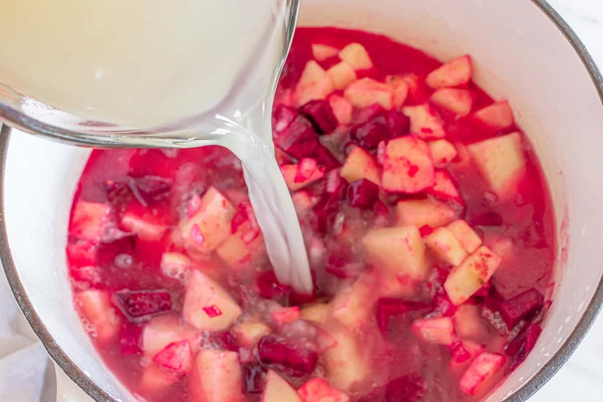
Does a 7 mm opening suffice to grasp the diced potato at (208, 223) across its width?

no

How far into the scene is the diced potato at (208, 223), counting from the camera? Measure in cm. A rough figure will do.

The camera is separated from the diced potato at (208, 223) by 38 cm.

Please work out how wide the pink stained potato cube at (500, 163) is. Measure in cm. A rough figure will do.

The breadth of the pink stained potato cube at (500, 163) is about 2 cm.

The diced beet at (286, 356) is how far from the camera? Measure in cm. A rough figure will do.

From the lens, the diced beet at (286, 356) is about 35 cm away.

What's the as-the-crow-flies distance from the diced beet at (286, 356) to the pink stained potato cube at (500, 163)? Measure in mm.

The estimated distance from the pink stained potato cube at (500, 163) to the diced beet at (286, 356) is 127 mm.

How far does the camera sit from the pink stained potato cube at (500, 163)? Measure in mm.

In camera coordinates, the pink stained potato cube at (500, 163) has a depth of 392 mm.

